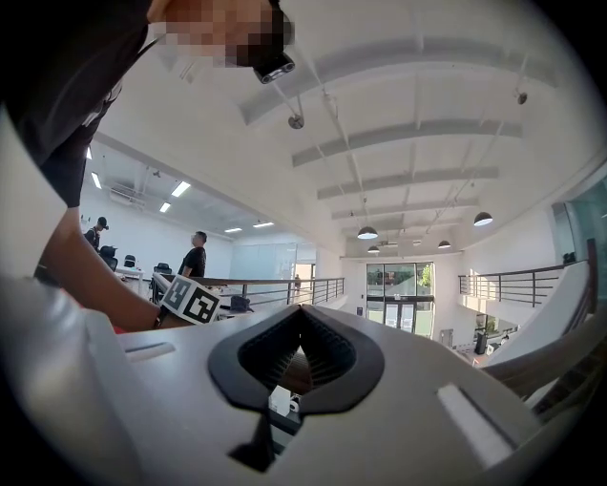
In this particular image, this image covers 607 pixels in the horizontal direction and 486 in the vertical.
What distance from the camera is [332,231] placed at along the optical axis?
4.534 metres

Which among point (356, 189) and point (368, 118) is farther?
point (356, 189)

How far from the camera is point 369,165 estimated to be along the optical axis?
243.1cm

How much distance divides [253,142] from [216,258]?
4968 mm

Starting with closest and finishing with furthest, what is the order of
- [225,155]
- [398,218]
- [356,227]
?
[225,155]
[398,218]
[356,227]

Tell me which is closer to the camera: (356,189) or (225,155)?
(225,155)

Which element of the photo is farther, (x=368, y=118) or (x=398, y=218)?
(x=398, y=218)

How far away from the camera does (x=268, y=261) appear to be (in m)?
4.843

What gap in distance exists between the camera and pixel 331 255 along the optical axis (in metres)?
4.824

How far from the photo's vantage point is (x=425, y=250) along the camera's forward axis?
4389mm

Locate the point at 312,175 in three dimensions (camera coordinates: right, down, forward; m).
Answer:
(0.192, -1.438, 2.890)

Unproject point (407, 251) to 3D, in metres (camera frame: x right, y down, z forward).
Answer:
(3.266, 0.283, 3.999)

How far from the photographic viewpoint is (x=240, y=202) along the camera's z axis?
5.385ft

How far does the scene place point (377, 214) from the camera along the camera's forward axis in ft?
12.307

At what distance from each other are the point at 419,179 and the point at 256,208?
10.314 feet

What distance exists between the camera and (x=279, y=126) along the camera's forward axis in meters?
1.777

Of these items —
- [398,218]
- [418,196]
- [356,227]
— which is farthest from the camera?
[356,227]

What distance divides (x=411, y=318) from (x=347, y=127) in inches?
249.64

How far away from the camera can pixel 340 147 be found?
204.0 centimetres

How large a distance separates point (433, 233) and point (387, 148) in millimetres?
4284

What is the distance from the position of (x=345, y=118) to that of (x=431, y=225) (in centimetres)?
439.9

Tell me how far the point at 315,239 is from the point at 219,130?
9.174 feet

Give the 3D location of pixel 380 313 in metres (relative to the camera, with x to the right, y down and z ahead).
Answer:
(3.013, 2.790, 4.993)
